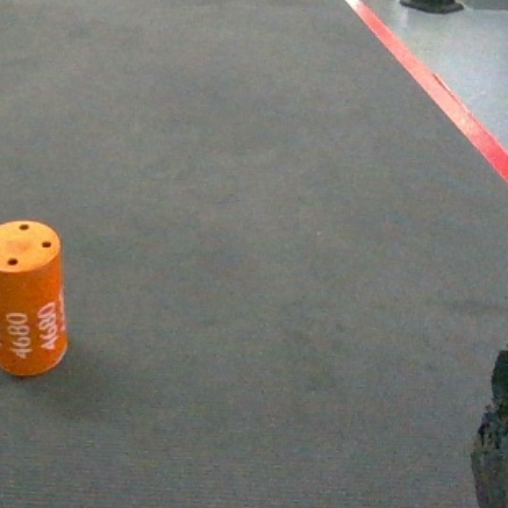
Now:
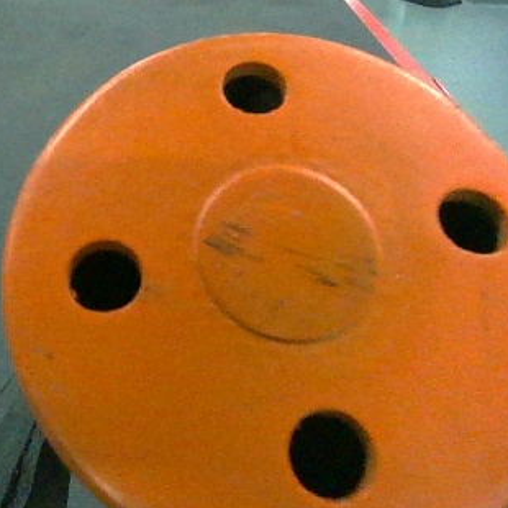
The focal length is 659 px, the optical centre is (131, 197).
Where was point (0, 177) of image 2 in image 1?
[6, 168]
